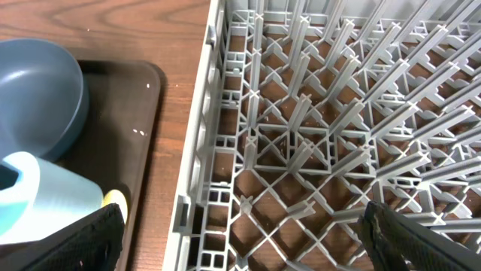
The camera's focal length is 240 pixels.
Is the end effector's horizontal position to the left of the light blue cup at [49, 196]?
nope

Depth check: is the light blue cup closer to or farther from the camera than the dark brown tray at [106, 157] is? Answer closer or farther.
closer

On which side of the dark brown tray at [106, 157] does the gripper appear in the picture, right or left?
right

